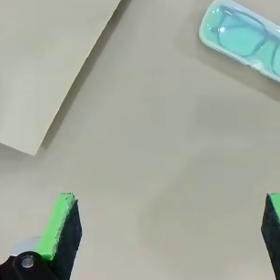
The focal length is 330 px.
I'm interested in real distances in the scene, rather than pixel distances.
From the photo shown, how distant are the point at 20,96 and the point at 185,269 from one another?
274mm

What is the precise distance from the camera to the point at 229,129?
374 millimetres

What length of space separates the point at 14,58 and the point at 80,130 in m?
0.11

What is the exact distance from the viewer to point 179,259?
381 millimetres

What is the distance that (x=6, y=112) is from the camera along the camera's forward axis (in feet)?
1.04

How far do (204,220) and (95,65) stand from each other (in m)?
0.22

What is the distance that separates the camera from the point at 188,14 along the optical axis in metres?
0.37

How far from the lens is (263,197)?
379 mm

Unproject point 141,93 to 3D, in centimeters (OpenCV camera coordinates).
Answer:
(0.1, -5.2, 37.1)

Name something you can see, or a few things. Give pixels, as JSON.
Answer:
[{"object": "mint-green glasses case", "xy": [263, 43]}]

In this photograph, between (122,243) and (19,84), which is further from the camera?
(122,243)

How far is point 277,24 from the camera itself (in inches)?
14.57

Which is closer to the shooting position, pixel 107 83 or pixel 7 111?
pixel 7 111

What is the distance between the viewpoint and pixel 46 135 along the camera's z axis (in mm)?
371

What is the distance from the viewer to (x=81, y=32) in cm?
33.3

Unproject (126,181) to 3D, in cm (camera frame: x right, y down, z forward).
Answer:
(-1.6, 4.7, 37.5)

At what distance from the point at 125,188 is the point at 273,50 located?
235mm

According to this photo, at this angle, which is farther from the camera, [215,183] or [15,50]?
[215,183]
